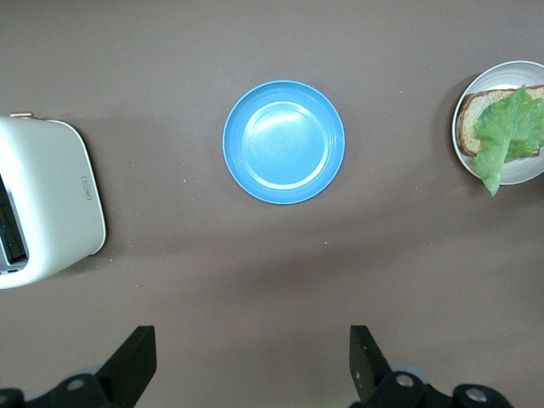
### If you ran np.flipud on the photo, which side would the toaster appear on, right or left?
left

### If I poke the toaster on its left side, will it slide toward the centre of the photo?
yes

